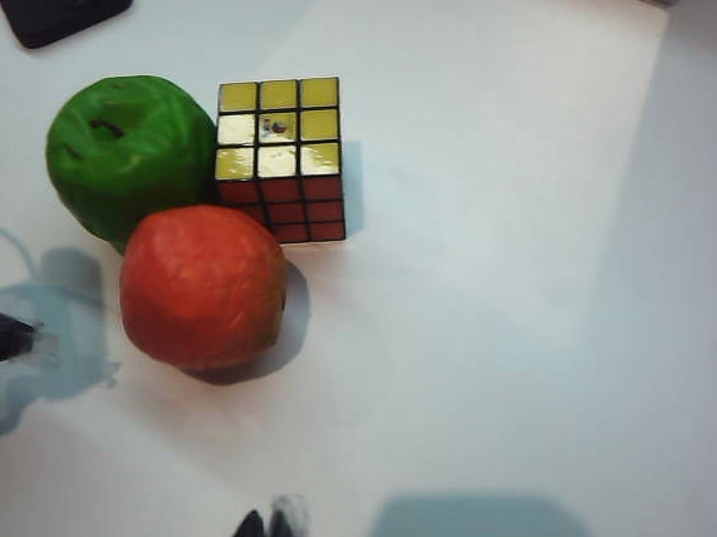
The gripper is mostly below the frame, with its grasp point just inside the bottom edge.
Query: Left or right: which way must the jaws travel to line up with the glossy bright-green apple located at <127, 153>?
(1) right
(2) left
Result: (2)
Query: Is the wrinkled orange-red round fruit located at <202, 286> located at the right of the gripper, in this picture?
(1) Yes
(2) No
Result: (2)
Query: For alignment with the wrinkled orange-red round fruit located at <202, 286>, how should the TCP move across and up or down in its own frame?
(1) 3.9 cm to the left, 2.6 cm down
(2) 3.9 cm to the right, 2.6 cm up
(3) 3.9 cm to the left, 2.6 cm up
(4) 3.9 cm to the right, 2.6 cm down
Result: (1)
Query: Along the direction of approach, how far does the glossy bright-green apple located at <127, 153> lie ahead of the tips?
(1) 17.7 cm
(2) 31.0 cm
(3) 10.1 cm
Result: (1)
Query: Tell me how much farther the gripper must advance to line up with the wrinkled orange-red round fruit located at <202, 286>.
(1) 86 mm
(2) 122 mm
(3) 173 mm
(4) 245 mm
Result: (2)
